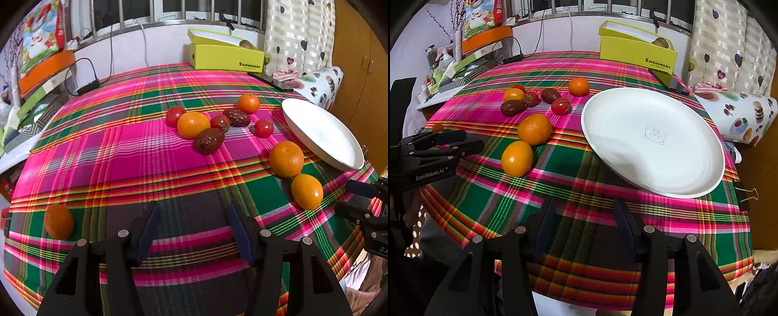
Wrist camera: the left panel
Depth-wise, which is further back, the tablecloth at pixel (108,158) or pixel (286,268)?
The tablecloth at pixel (108,158)
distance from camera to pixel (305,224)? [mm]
106 millimetres
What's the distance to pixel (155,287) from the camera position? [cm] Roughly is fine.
8 centimetres
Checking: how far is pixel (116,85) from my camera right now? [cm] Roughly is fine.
37 centimetres
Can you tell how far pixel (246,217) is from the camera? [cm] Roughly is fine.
9 centimetres
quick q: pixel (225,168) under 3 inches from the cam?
No
